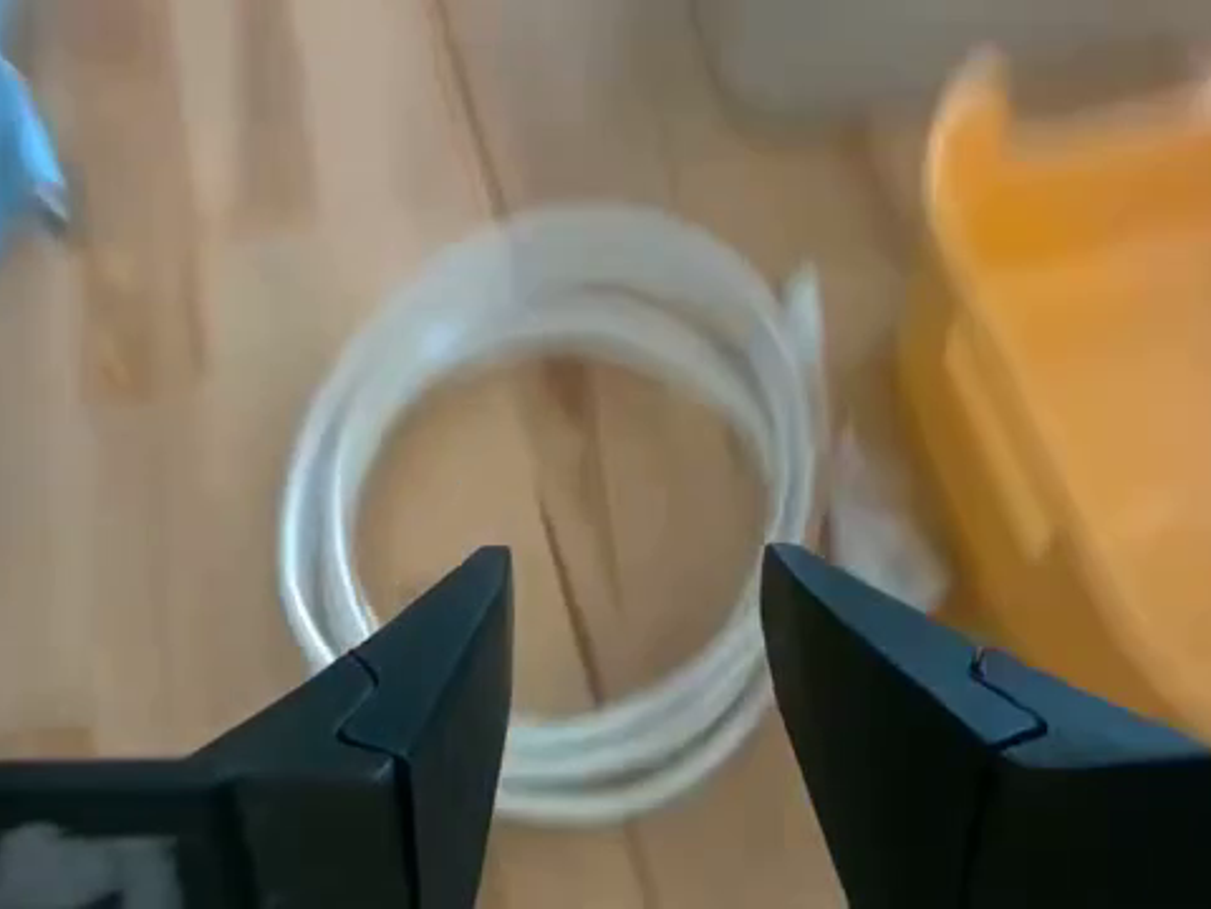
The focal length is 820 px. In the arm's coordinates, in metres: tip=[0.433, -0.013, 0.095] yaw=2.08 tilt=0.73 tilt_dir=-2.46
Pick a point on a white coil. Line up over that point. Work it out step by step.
White coil: pixel (546, 481)
Spot straight below the gripper: (681, 671)
Offset right in the image: about -0.035 m
Offset up in the image: about 0.052 m
Image right, in the arm's axes = (cos(yaw), sin(yaw)) = (cos(2.08), sin(2.08)) = (-0.487, 0.873)
Image up, in the arm's axes = (-sin(yaw), cos(yaw)) = (-0.873, -0.487)
Move = offset right * image right + offset up * image up = -0.035 * (-0.487, 0.873) + 0.052 * (-0.873, -0.487) = (-0.028, -0.056) m
New position = tip + move = (0.433, -0.013) + (-0.028, -0.056) = (0.405, -0.069) m
Length of the move = sqrt((-0.028)^2 + (-0.056)^2) = 0.063 m
Lined up before moving (within 0.02 m)? 0.063 >= 0.02, so no
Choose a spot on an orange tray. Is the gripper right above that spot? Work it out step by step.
Orange tray: pixel (1151, 380)
Spot straight below the gripper: (681, 671)
Offset right in the image: about 0.128 m
Offset up in the image: about 0.074 m
Image right, in the arm's axes = (cos(yaw), sin(yaw)) = (cos(2.08), sin(2.08)) = (-0.487, 0.873)
Image up, in the arm's axes = (-sin(yaw), cos(yaw)) = (-0.873, -0.487)
Move = offset right * image right + offset up * image up = 0.128 * (-0.487, 0.873) + 0.074 * (-0.873, -0.487) = (-0.127, 0.076) m
New position = tip + move = (0.433, -0.013) + (-0.127, 0.076) = (0.306, 0.063) m
Length of the move = sqrt((-0.127)^2 + 0.076^2) = 0.148 m
Lined up (within 0.02 m)? 0.148 >= 0.02, so no
